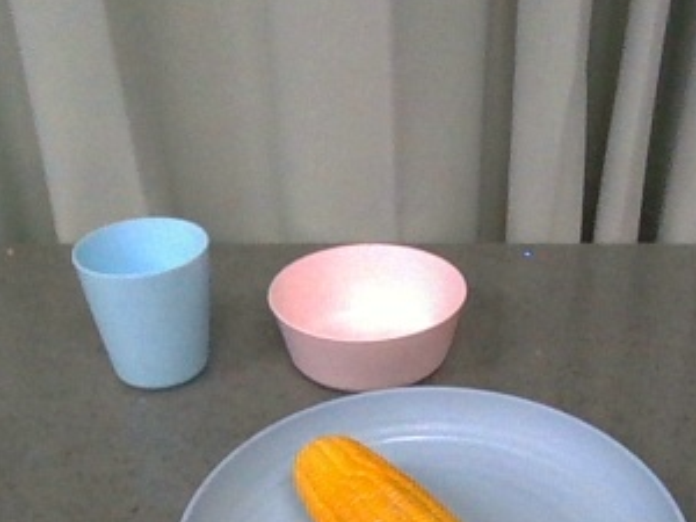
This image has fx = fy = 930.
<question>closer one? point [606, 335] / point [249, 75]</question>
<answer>Point [606, 335] is the nearer one.</answer>
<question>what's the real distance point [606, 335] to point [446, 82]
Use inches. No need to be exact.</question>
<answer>Roughly 9 inches.</answer>
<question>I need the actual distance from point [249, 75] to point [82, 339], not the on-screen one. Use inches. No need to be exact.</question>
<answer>Just about 9 inches.</answer>
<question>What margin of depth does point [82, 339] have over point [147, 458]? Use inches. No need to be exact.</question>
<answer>Depth difference is 5 inches.</answer>
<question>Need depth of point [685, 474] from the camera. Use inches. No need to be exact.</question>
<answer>The camera is 19 inches from point [685, 474].</answer>
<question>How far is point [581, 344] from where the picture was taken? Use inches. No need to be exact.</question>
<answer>I'd estimate 23 inches.</answer>
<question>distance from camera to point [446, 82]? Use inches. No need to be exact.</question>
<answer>About 27 inches from the camera.</answer>
